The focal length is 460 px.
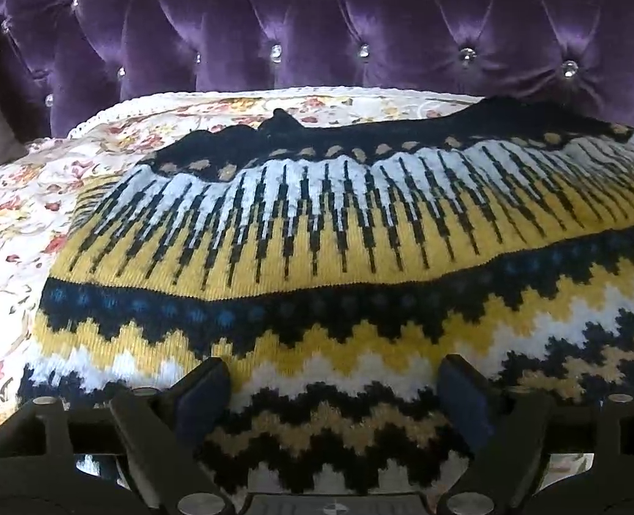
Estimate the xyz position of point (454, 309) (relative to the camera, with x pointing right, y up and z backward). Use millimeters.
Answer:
(50, -19, -161)

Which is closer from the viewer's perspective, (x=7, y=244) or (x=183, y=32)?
(x=7, y=244)

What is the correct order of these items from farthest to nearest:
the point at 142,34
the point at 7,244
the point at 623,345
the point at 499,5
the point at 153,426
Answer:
the point at 142,34 > the point at 499,5 > the point at 7,244 > the point at 623,345 > the point at 153,426

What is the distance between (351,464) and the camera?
0.402 ft

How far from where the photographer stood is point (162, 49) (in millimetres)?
449

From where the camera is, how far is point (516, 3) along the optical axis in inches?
13.02

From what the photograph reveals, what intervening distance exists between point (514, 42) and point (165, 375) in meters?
0.38

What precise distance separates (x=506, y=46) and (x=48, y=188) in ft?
1.30

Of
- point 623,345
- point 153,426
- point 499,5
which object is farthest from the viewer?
point 499,5

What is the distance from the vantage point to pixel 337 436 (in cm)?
12.9

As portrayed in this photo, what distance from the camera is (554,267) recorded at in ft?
0.55

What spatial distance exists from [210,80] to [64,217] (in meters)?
0.26

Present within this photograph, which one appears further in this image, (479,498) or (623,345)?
(623,345)

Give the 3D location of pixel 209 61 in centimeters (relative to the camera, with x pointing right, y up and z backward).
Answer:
(-11.6, 20.9, -44.9)

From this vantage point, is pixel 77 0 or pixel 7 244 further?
pixel 77 0

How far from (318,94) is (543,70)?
20.6 cm

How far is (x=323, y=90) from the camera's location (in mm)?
402

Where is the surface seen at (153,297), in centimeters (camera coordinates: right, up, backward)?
(-6.3, -1.5, -16.7)

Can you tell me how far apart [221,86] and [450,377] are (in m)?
0.42

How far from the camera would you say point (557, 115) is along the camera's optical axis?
0.29 meters

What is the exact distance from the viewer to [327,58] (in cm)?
42.0

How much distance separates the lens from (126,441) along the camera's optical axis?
79 mm

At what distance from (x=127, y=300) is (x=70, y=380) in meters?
0.04
